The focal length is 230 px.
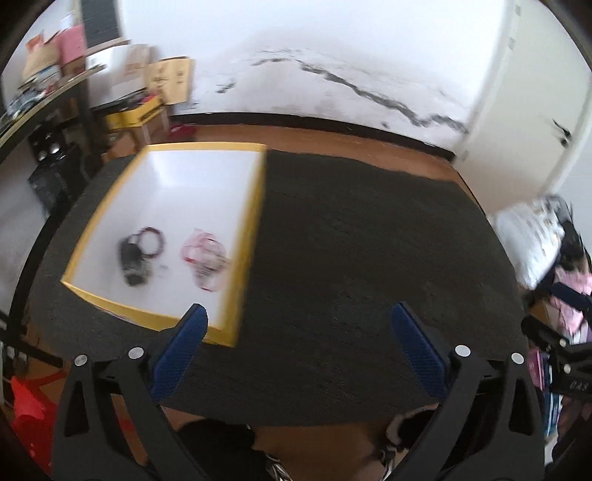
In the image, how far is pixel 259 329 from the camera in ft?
0.946

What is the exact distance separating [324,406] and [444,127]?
2.058 m

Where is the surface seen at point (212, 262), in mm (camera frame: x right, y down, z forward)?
(-132, 35, 337)

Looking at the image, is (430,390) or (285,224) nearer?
(430,390)

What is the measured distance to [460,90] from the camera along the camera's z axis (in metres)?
1.140

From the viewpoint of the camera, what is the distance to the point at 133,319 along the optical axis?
0.221 meters

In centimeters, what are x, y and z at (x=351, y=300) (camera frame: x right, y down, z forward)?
(8.3, 9.1, 32.9)

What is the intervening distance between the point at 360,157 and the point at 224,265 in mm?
1355

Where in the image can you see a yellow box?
(255, 207)

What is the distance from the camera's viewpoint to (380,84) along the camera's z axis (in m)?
1.252

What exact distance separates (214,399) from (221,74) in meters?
1.720

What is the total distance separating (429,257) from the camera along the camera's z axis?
1.302 ft

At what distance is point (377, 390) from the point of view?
0.248 meters

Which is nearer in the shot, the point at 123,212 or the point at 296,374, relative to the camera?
the point at 296,374

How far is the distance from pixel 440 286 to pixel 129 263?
0.522m

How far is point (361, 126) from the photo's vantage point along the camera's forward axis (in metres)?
1.526

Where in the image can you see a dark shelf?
(48, 111)

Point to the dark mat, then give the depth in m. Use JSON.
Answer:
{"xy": [352, 241], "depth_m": 0.399}

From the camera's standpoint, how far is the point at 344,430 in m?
0.520

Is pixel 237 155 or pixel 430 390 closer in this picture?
pixel 430 390
